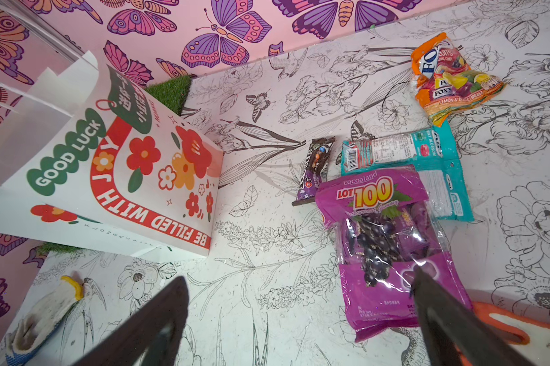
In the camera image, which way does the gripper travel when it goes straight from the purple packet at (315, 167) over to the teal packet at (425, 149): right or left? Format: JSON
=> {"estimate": "right"}
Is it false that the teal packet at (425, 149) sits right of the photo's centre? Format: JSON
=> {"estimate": "no"}
